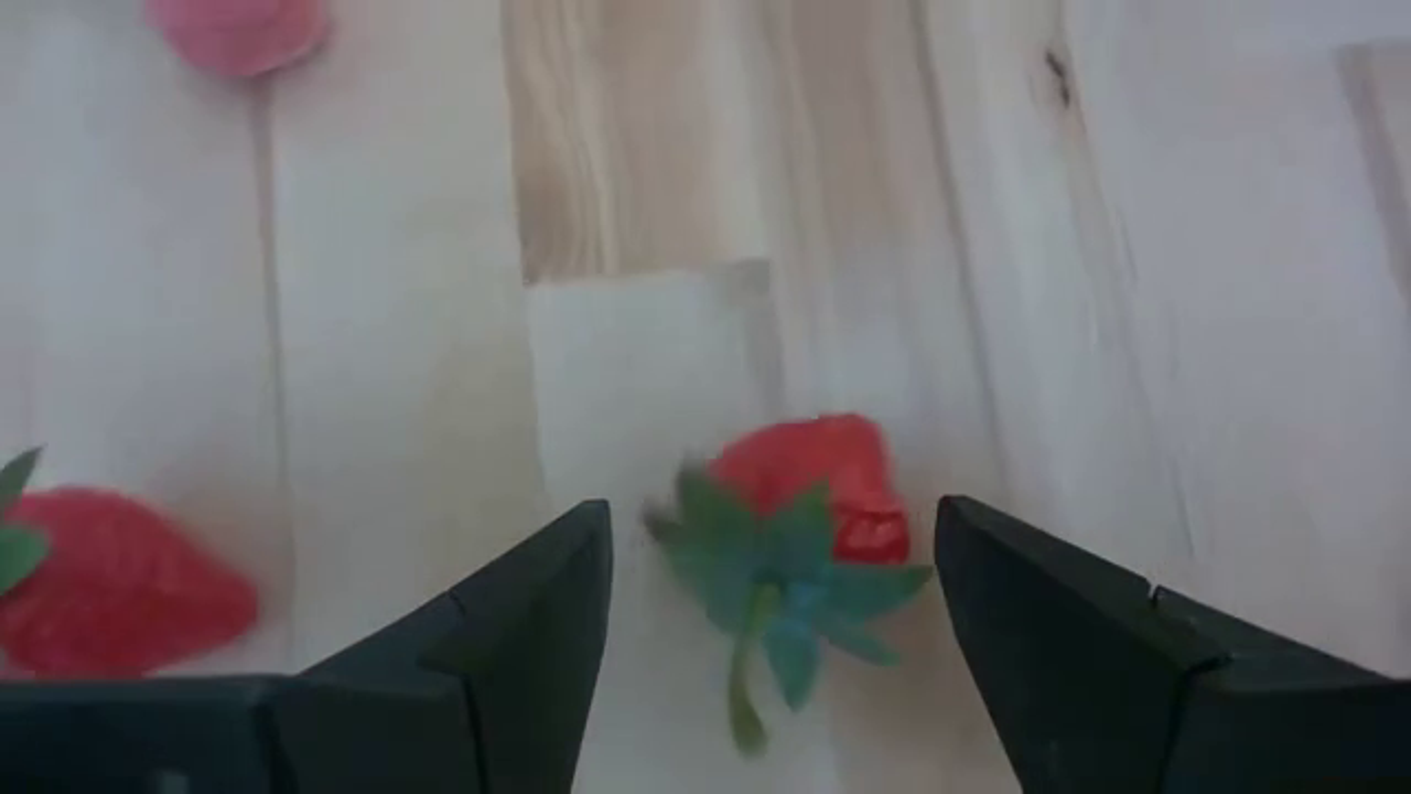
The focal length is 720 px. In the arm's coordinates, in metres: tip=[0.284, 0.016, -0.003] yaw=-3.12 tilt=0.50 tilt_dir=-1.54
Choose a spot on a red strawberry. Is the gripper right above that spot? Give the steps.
Red strawberry: pixel (799, 512)
Going straight down, the gripper lands at: (776, 522)
Offset right in the picture: about 0.003 m
Offset up in the picture: about 0.002 m
Picture right, in the arm's axes = (cos(yaw), sin(yaw)) = (cos(-3.12), sin(-3.12)) = (-1.000, -0.022)
Picture up, in the arm's axes = (-sin(yaw), cos(yaw)) = (0.022, -1.000)
Move = offset right * picture right + offset up * picture up = 0.003 * (-1.000, -0.022) + 0.002 * (0.022, -1.000) = (-0.003, -0.002) m
New position = tip + move = (0.284, 0.016) + (-0.003, -0.002) = (0.281, 0.014) m
Distance to move = sqrt((-0.003)^2 + (-0.002)^2) = 0.004 m
Lined up (within 0.02 m)? 0.004 < 0.02, so yes
